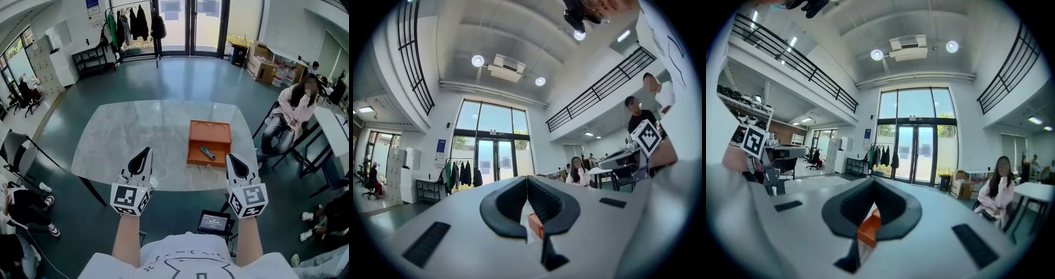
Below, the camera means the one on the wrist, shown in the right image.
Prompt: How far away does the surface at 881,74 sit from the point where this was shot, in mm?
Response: 3719 mm

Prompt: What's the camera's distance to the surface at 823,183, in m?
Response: 0.631 m

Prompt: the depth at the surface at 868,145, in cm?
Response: 338.7 cm

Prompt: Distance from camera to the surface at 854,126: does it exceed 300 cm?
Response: Yes

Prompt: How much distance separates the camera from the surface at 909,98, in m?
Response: 3.382 m

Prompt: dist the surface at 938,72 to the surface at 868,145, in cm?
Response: 433.5 cm

